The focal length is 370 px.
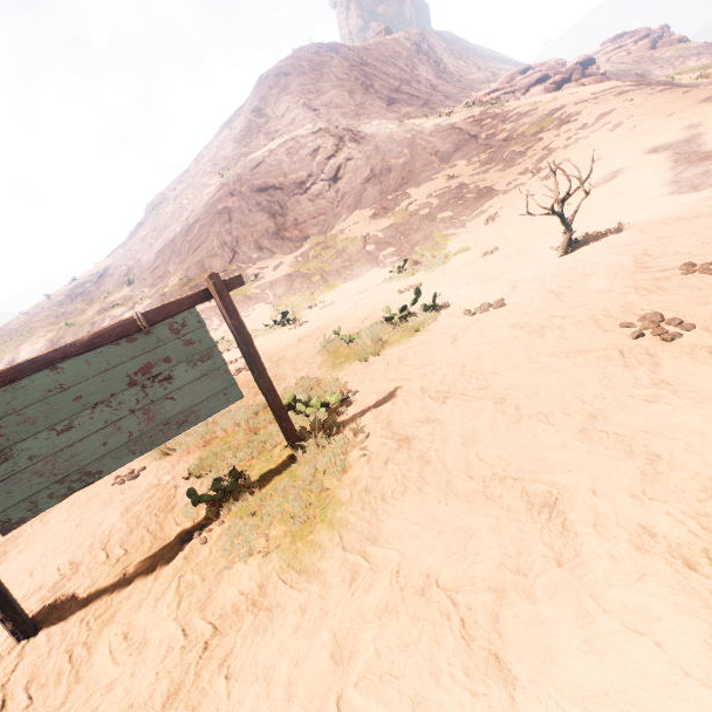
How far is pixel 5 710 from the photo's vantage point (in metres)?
2.62

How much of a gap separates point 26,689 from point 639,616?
4062 millimetres

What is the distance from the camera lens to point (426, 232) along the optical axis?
661 inches

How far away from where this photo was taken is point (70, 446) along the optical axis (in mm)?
3437

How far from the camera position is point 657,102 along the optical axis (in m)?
15.2

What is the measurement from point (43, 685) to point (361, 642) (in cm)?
249

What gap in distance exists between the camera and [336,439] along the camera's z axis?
4265 millimetres

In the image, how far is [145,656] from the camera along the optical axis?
265 cm

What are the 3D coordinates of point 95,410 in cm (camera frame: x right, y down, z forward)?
(-248, 52, 353)

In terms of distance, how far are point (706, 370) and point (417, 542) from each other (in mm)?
2840

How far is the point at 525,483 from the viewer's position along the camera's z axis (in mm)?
2760

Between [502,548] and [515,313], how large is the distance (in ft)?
14.9

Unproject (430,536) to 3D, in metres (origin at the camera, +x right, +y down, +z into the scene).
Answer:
(0.52, 1.28, 2.65)

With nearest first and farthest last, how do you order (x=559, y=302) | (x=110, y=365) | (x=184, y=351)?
(x=110, y=365) < (x=184, y=351) < (x=559, y=302)

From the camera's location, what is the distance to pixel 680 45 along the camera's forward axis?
49.9m

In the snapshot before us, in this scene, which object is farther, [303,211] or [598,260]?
[303,211]

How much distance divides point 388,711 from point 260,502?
228 cm

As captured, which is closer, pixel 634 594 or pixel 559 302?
pixel 634 594

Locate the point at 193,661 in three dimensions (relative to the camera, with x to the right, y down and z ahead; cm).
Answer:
(-106, 200, 243)

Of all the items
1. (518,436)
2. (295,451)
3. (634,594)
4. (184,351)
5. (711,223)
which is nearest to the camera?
(634,594)

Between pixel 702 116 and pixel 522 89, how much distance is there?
20983mm

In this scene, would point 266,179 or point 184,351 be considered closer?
point 184,351

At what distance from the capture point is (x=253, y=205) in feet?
83.5
